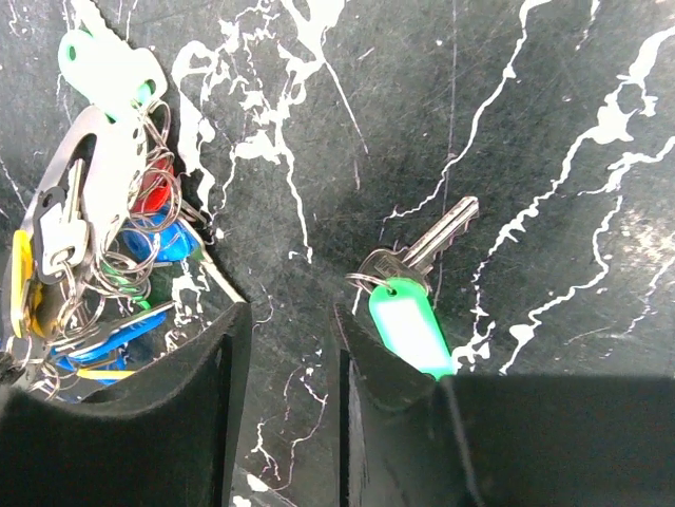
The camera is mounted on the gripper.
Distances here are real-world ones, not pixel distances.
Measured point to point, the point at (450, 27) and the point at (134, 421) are 12 cm apart.
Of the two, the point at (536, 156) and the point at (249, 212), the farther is the point at (249, 212).
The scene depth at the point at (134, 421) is 5 cm.
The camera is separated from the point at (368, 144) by 15 cm.
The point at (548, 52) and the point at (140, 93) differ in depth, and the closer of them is the point at (548, 52).
